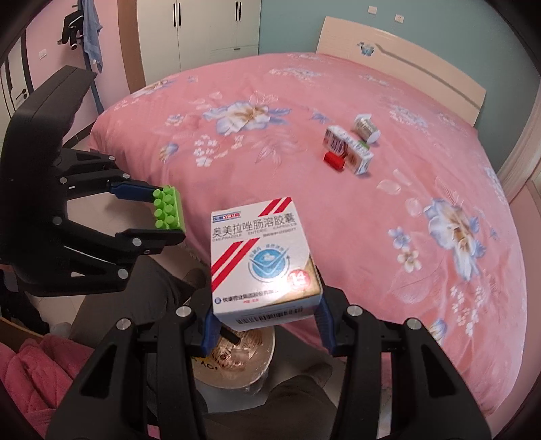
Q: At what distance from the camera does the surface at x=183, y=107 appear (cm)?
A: 53.6 centimeters
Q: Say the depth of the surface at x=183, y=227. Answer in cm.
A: 16.6 centimeters
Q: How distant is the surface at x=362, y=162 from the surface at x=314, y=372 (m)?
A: 0.664 meters
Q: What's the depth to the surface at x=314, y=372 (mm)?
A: 563 millimeters
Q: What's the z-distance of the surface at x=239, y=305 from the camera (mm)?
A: 74 millimeters
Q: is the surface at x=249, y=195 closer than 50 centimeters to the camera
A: Yes
